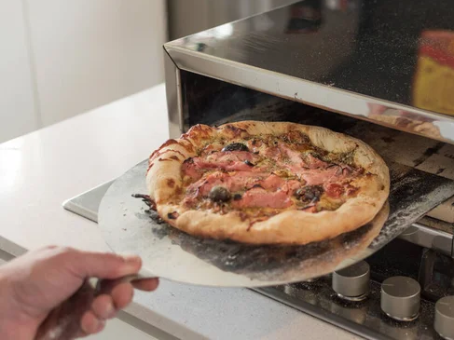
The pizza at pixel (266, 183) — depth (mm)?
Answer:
1322mm
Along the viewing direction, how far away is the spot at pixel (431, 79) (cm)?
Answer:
135.8cm
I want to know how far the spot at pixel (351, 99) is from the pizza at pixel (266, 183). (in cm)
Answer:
14.1cm
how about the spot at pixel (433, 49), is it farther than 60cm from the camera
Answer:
yes
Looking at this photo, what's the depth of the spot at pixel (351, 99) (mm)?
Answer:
1303mm
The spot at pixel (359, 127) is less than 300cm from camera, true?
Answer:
yes
